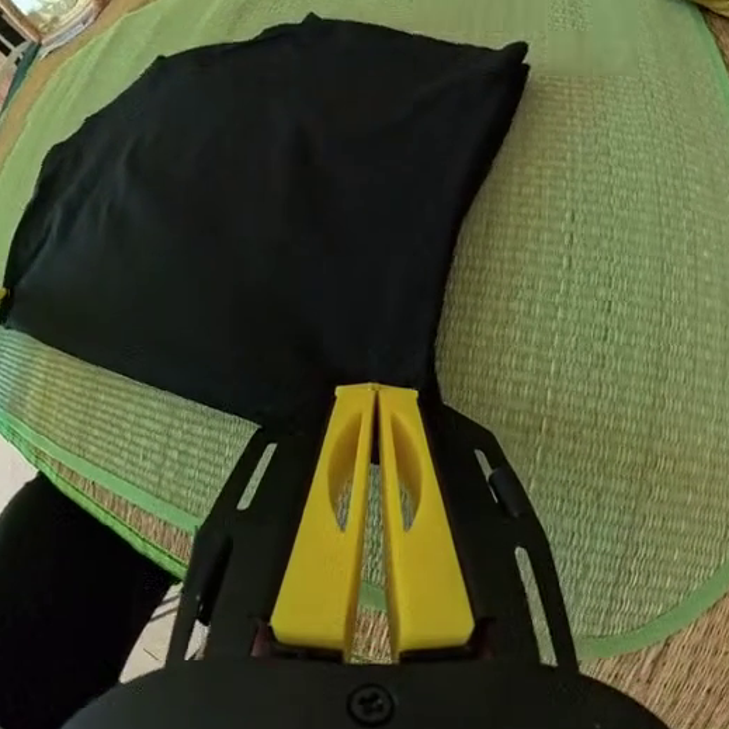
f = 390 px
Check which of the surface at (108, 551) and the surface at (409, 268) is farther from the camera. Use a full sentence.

Comparing how far the surface at (108, 551) and the surface at (409, 268) are from the camera, the farther is the surface at (108, 551).

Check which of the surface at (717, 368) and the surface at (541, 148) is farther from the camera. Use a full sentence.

Comparing how far the surface at (717, 368) and the surface at (541, 148) are from the camera, the farther is the surface at (541, 148).

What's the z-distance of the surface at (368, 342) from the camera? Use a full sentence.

Looking through the camera, the surface at (368, 342) is about 211 mm away.

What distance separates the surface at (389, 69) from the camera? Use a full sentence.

The range from the camera to the surface at (389, 69) is 240 mm.

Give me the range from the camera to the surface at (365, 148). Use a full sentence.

The distance between the lens and the surface at (365, 148) is 233 mm.

